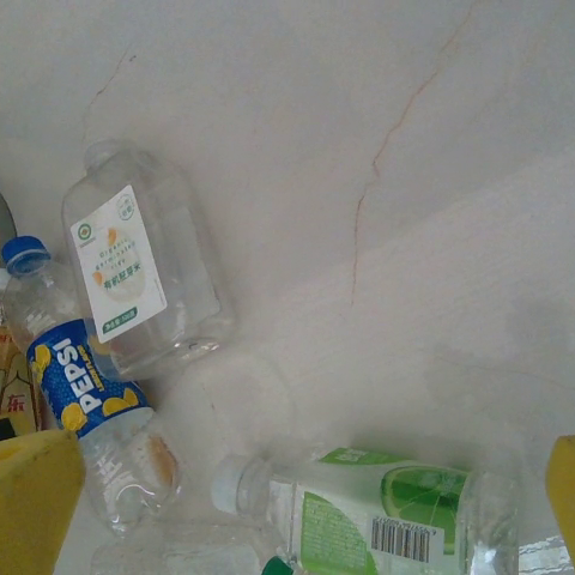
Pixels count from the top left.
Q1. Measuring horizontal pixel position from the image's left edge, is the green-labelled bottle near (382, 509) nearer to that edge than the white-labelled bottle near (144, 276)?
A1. no

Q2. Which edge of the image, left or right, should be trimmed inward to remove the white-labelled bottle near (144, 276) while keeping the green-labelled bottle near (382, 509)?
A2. left

